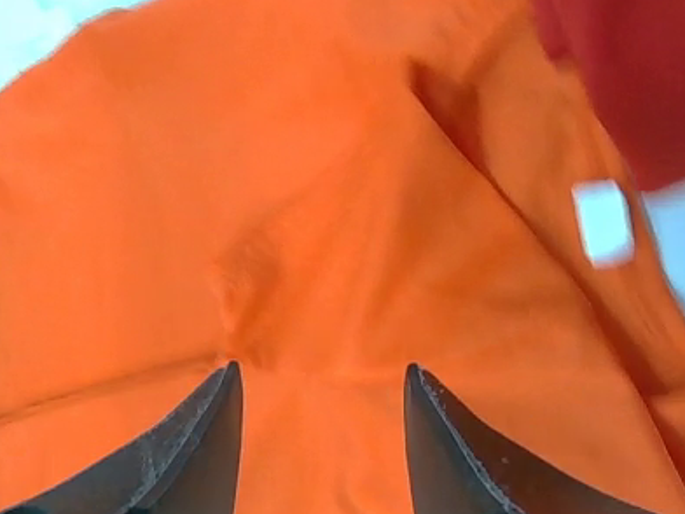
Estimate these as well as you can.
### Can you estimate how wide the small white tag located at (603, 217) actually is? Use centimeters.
Something like 1.7 cm.

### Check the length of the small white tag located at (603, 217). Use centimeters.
Best guess, 3.0 cm.

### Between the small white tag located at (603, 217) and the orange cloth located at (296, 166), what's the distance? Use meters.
Straight line: 0.149 m.

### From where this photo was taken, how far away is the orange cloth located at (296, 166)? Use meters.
That's 0.331 m.

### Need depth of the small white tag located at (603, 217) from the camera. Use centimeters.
24.1 cm.

